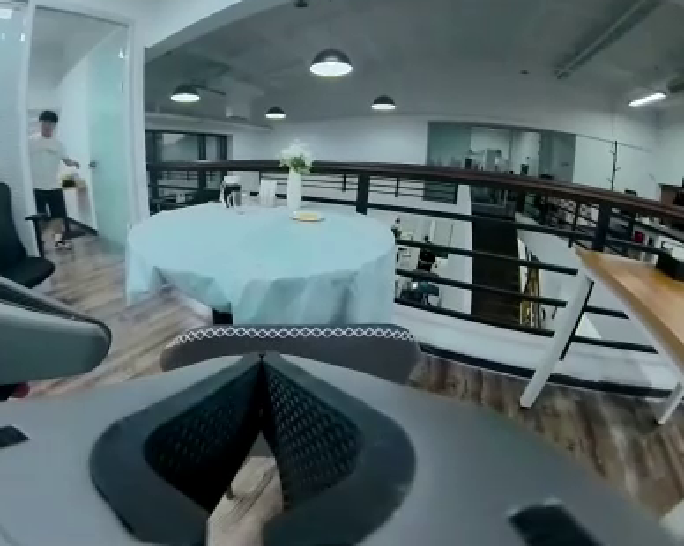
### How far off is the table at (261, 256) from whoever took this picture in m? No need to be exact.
0.7 m.

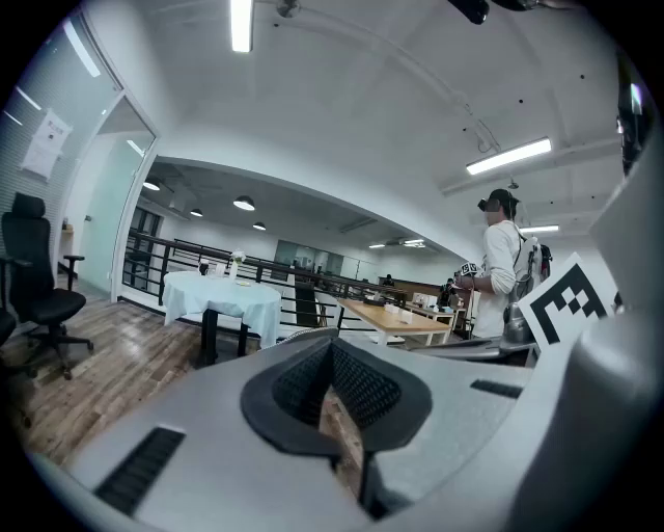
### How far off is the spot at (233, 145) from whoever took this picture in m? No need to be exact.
1.7 m.

